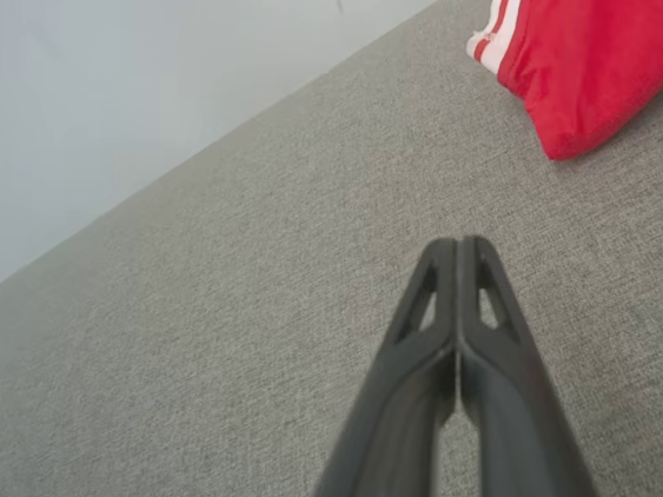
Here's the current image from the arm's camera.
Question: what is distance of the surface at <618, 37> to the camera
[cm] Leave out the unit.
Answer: 16.6

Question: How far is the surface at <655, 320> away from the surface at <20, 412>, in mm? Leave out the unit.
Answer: 313

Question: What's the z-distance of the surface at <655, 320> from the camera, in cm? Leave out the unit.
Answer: 14.0

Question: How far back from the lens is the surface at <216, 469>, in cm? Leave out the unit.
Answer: 21.9

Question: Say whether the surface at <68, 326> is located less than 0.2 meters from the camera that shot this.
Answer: no

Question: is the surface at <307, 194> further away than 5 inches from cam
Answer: yes

